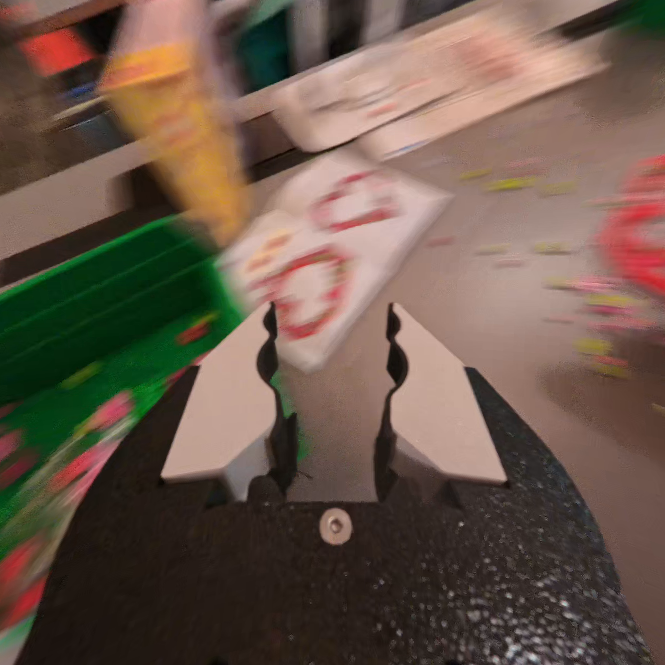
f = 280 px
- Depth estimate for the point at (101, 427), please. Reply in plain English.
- The point at (101, 427) lies at roughly 26.2 centimetres from the camera.
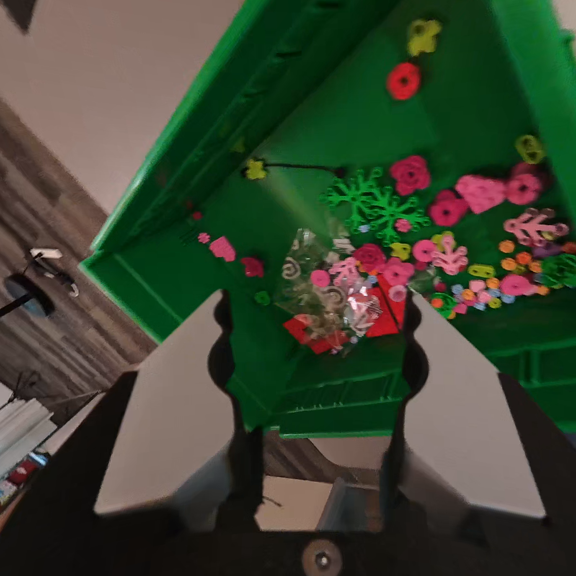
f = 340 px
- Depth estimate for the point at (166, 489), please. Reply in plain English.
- The point at (166, 489) lies at roughly 6.1 centimetres from the camera.
